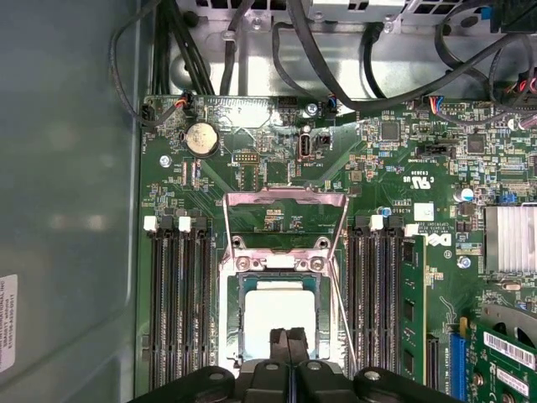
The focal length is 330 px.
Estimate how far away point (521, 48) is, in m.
0.231
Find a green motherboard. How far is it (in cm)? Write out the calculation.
Location: (407, 206)
Opposite edges: (139, 244), (488, 251)
Apparent size = √((488 - 139)² + (251 - 244)²) = 349 px
True size ≈ 22.7 cm
Depth = focal length × true size / apparent size = 330 × 22.7 / 349 = 21.5 cm
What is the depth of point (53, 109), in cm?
12.5
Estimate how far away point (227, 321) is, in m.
0.210
